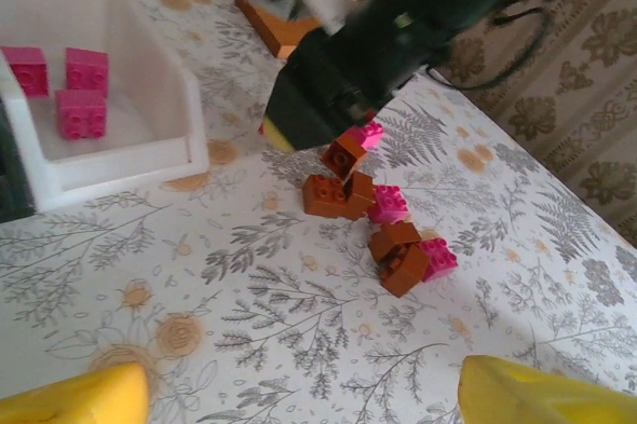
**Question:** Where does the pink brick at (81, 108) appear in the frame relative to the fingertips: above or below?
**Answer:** The pink brick at (81, 108) appears above the fingertips in the frame.

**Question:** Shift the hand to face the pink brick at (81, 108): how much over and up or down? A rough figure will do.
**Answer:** Shift 16 cm left and 2 cm up.

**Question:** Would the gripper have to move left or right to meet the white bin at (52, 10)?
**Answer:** The white bin? left.

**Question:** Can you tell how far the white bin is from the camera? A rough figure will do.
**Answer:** 33 cm or so.

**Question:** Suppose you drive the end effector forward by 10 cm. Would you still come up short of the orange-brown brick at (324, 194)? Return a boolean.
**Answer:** True

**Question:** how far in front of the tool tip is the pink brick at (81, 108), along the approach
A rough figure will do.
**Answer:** Looks like 24 cm.

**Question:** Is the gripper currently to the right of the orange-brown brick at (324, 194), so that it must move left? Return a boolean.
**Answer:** False

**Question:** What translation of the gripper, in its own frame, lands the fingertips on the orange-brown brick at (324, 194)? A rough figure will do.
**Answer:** Go 2 cm right, 6 cm down and 27 cm forward.

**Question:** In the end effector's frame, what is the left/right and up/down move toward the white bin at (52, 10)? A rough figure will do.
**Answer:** The alignment correction needed for the white bin at (52, 10) in the gripper's own frame is 20 cm left and 8 cm up.

